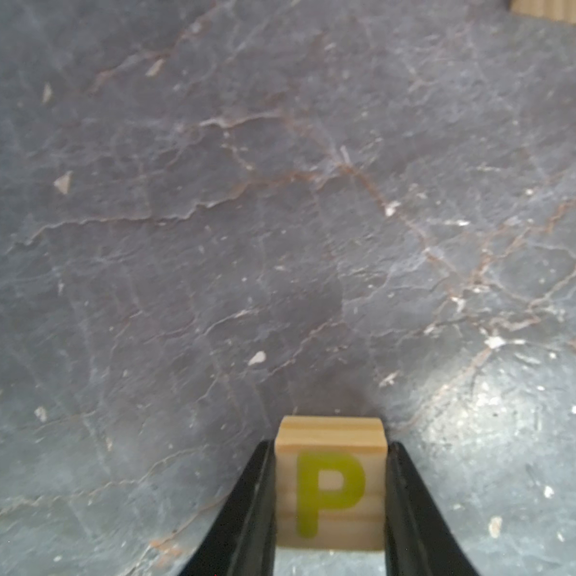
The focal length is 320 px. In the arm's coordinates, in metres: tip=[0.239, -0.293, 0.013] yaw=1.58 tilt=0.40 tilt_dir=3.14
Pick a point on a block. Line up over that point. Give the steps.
Block: at (331, 452)
Where the gripper would land: (328, 461)
Error right in the picture: about 0.001 m
Error up in the picture: about 0.008 m
Picture right, in the arm's axes = (cos(yaw), sin(yaw)) = (cos(1.58), sin(1.58)) = (-0.009, 1.000)
Picture up, in the arm's axes = (-sin(yaw), cos(yaw)) = (-1.000, -0.009)
Move = error right * picture right + error up * picture up = 0.001 * (-0.009, 1.000) + 0.008 * (-1.000, -0.009) = (-0.008, 0.001) m
Target = tip + move = (0.239, -0.293) + (-0.008, 0.001) = (0.231, -0.292) m
Length of the move = sqrt((-0.008)^2 + 0.001^2) = 0.008 m
Lined up before the move (within 0.02 m)? 0.008 < 0.02, so yes
